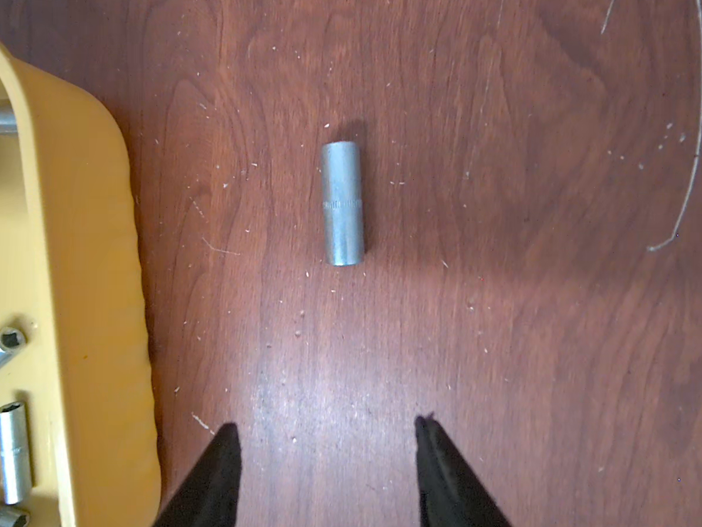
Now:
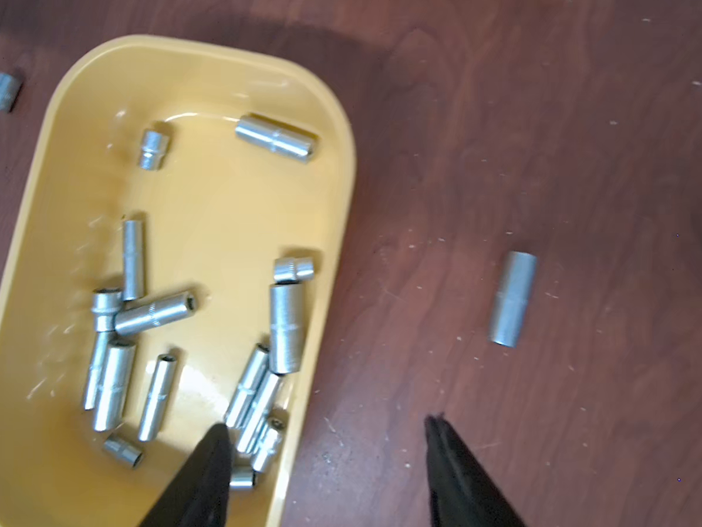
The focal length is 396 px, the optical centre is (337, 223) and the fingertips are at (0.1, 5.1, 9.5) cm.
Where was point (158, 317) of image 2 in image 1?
out of view
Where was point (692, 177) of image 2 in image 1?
out of view
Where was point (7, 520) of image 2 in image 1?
out of view
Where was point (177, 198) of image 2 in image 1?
out of view
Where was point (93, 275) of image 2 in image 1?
out of view
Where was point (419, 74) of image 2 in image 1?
out of view
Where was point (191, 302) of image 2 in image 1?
[14, 338]
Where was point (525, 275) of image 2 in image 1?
[345, 170]
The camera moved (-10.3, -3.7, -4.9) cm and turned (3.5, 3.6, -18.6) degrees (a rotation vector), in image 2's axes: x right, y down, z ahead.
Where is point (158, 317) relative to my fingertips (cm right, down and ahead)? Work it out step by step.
Match in image 1: out of view, so can't triangulate
Estimated depth ≈ 23.6 cm
Right of the camera ≈ -10.7 cm
Down from the camera ≈ 5.2 cm
From the fingertips = (right, down, depth) - fingertips = (-10.7, 5.2, 23.6) - (0.1, 5.1, 9.5) = (-10.8, 0.1, 14.1) cm
Between the fingers? no
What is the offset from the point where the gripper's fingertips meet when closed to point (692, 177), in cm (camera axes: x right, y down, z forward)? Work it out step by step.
Match in image 1: out of view, so can't triangulate
Estimated depth ≈ 21.8 cm
Right of the camera = (x - centre x) · depth / focal length = (692 - 337) · 21.8 / 396 = 19.5 cm
Down from the camera = (y - centre y) · depth / focal length = (177 - 223) · 21.8 / 396 = -2.5 cm
From the fingertips = (right, down, depth) - fingertips = (19.5, -2.5, 21.8) - (0.1, 5.1, 9.5) = (19.4, -7.6, 12.3) cm
Between the fingers? no
